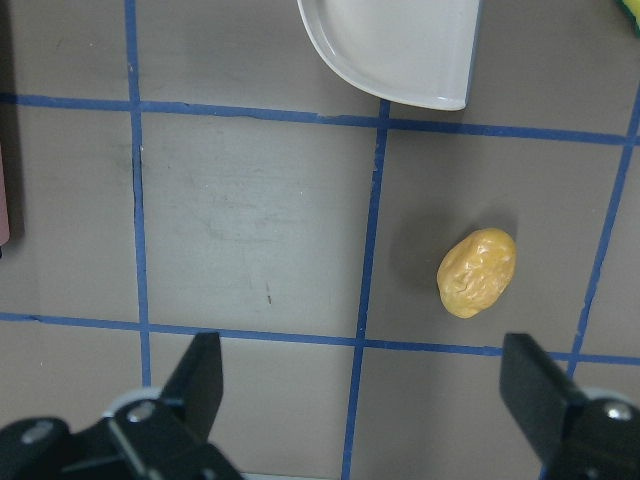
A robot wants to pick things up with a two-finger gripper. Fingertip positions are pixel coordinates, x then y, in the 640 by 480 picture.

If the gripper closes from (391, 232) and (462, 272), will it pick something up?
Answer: No

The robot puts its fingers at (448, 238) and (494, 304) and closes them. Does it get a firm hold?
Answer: Yes

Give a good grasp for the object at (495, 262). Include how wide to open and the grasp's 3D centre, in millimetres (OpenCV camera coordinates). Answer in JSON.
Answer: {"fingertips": [[436, 252], [508, 290]], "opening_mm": 86, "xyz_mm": [151, 34, 470]}

